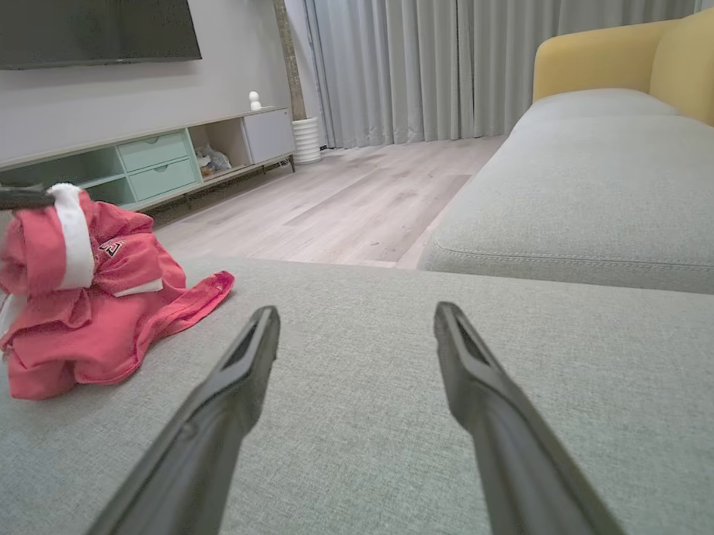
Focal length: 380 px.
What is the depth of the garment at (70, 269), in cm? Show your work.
Real size ~ 13.9 cm
Edges: (24, 210), (141, 360)
Size in pixels = sqrt((141 - 24)**2 + (360 - 210)**2) = 190 px
Distance from the camera = focal length * real size / size in pixels = 380 * 13.9 / 190 = 27.8 cm
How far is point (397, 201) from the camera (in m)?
1.95
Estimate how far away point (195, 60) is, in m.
2.50
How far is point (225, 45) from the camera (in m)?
2.80
